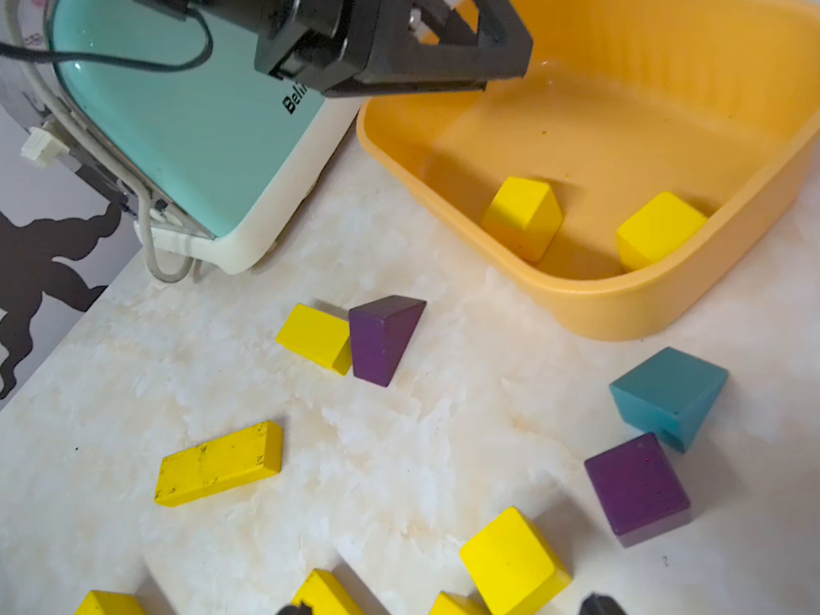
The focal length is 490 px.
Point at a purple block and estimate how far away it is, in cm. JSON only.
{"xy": [644, 501], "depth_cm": 18.2}
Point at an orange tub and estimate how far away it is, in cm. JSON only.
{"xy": [683, 88], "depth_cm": 27.6}
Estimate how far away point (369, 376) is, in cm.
29.9
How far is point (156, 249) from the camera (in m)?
0.48
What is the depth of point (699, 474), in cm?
20.5
